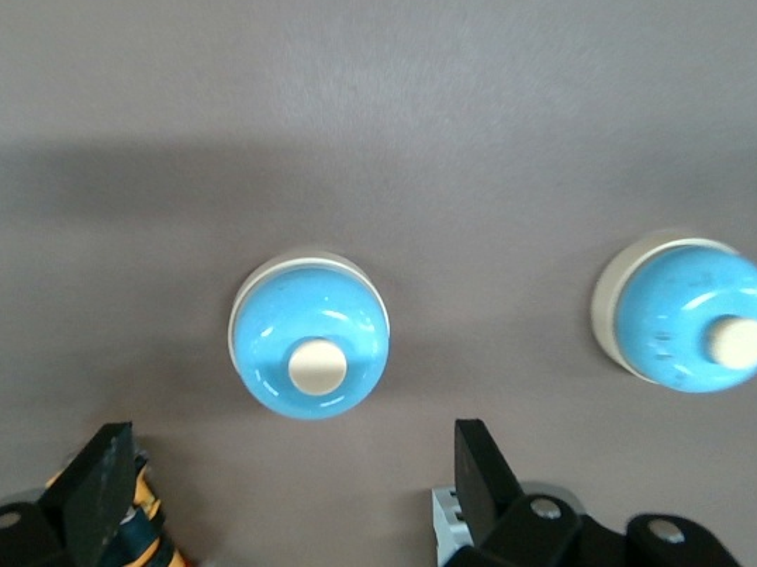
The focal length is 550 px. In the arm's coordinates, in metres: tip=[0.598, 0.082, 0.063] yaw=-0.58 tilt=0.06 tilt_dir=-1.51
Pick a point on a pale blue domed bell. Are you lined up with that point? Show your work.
Pale blue domed bell: pixel (308, 321)
Going straight down, the gripper lands at: (295, 392)
Offset right in the picture ~ 0.005 m
Offset up in the picture ~ 0.024 m
Picture right, in the arm's axes = (cos(yaw), sin(yaw)) = (cos(-0.58), sin(-0.58)) = (0.836, -0.548)
Picture up, in the arm's axes = (-sin(yaw), cos(yaw)) = (0.548, 0.836)
Move = offset right * picture right + offset up * picture up = 0.005 * (0.836, -0.548) + 0.024 * (0.548, 0.836) = (0.017, 0.017) m
New position = tip + move = (0.598, 0.082) + (0.017, 0.017) = (0.615, 0.099) m
Distance to move = sqrt(0.017**2 + 0.017**2) = 0.024 m
Lined up (within 0.02 m)? 0.024 >= 0.02, so no
